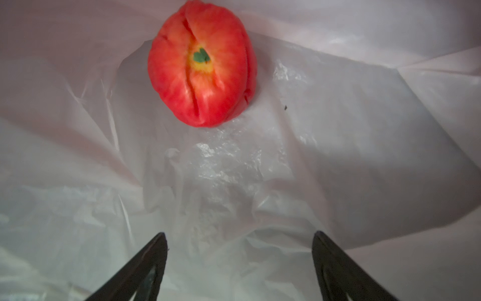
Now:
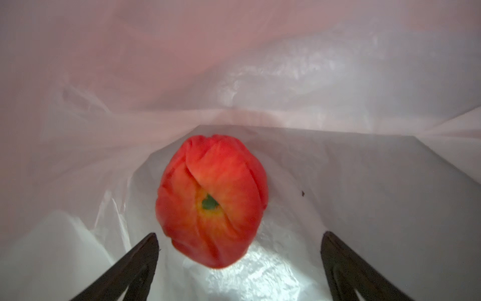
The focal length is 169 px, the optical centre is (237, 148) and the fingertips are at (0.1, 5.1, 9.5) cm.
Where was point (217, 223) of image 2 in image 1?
[204, 76]
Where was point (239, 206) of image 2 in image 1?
[228, 64]
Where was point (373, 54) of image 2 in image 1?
out of view
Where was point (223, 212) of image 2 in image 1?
[212, 66]
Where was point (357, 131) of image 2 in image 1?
[348, 56]
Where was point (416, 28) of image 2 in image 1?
out of view
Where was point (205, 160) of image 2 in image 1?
[204, 15]
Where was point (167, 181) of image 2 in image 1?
[164, 30]
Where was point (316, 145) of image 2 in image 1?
[307, 63]
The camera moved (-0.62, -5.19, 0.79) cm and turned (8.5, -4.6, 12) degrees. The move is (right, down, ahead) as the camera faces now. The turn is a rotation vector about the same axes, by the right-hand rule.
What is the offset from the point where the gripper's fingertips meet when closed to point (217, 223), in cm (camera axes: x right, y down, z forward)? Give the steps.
Same point in image 1: (204, 76)
Lens distortion: small, but non-square pixels can throw off triangulation
Estimated depth ≈ 8.3 cm
Right of the camera ≈ -1.0 cm
Down from the camera ≈ 3.5 cm
From the fingertips = (right, down, depth) − fingertips = (-1.0, 3.5, 8.3) − (0.1, 5.1, 9.5) = (-1.1, -1.6, -1.2) cm
Between the fingers? no
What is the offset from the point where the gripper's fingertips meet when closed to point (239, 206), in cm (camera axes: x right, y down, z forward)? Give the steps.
Same point in image 1: (228, 64)
Lens distortion: small, but non-square pixels can throw off triangulation
Estimated depth ≈ 8.2 cm
Right of the camera ≈ 0.1 cm
Down from the camera ≈ 2.6 cm
From the fingertips = (right, down, depth) − fingertips = (0.1, 2.6, 8.2) − (0.1, 5.1, 9.5) = (0.0, -2.5, -1.3) cm
Between the fingers? no
